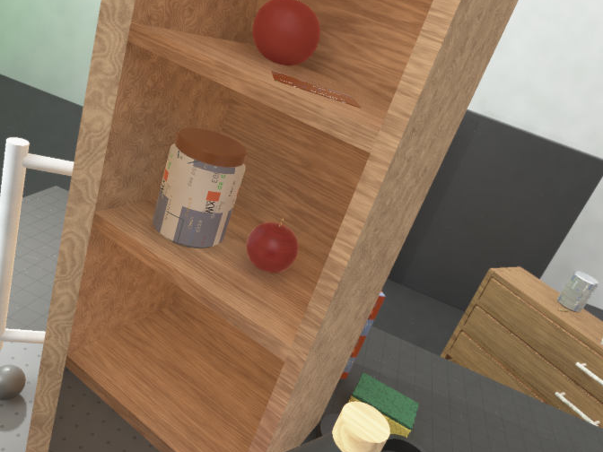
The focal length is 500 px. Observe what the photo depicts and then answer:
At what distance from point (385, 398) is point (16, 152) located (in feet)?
2.111

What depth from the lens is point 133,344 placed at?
0.705 metres

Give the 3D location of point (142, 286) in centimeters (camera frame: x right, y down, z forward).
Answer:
(-23.2, 8.8, 71.9)

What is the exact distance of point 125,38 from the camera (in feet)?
0.746

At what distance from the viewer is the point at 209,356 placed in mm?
739

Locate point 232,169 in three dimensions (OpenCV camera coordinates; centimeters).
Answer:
(-7.5, -6.1, 54.0)

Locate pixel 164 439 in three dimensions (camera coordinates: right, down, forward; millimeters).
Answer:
(-161, 251, 587)

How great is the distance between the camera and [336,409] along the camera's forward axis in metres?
0.761

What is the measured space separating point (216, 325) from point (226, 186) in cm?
31.4

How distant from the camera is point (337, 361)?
61.4 cm

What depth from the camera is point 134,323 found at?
745 mm

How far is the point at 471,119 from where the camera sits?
7.780 feet

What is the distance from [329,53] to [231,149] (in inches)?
6.92

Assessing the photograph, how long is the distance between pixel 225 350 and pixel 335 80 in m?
0.429

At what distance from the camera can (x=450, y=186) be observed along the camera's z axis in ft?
8.179

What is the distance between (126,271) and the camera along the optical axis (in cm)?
67.0

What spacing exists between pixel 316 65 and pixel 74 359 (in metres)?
0.489

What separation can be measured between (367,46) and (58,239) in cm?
65.7
